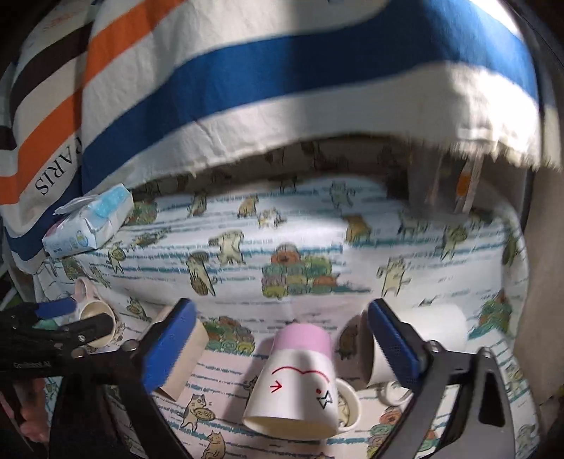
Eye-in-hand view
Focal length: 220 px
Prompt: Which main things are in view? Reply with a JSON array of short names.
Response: ["mugs", "striped towel", "printed cloth", "blue and white packet", "clear plastic container", "gripper"]

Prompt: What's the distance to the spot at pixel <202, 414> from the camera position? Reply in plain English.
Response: Maybe 168 mm.

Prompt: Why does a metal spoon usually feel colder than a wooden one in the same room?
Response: Metal conducts heat away from your hand faster than wood does.

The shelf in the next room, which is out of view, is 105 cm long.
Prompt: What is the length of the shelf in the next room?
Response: 105 cm

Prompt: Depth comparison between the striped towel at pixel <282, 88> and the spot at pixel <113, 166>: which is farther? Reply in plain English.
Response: The more distant is the spot at pixel <113, 166>.

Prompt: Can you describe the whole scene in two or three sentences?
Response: Several mugs rest on a pale cloth printed with cartoon figures and blue lines, with a black gripper with blue pads reaching in from the front. A fringed towel with bold stripes hangs across the top, and a small blue and white soft packet sits at the left. A clear plastic container is partly visible at the upper right.

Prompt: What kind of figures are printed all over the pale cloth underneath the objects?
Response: Small cartoon animals

